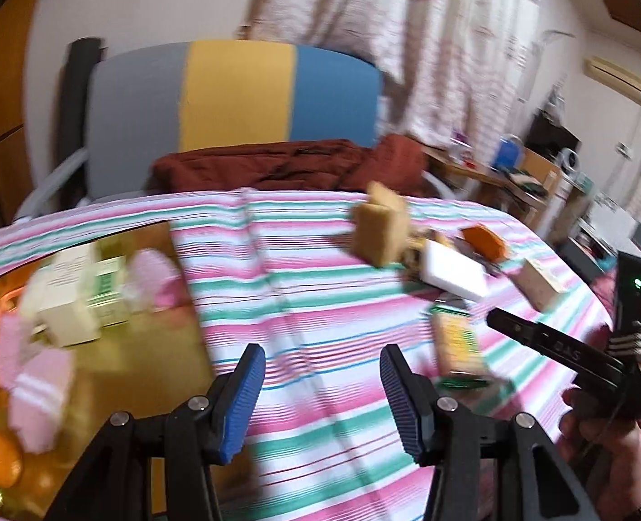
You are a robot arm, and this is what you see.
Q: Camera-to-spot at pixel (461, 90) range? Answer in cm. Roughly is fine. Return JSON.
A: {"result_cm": 110}
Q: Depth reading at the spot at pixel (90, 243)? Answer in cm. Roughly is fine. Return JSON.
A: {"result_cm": 23}
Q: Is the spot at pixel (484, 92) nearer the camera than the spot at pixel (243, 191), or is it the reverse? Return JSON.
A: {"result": "spot at pixel (243, 191)"}
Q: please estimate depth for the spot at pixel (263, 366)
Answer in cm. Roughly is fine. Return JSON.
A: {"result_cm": 11}
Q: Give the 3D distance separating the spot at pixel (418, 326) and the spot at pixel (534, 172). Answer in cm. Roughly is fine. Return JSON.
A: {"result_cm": 227}
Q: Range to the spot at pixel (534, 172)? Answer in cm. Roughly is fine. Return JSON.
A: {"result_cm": 167}
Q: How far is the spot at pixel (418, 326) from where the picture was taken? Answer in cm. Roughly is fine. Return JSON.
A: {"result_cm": 30}
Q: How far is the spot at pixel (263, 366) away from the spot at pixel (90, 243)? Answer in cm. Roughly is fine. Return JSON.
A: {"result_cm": 26}
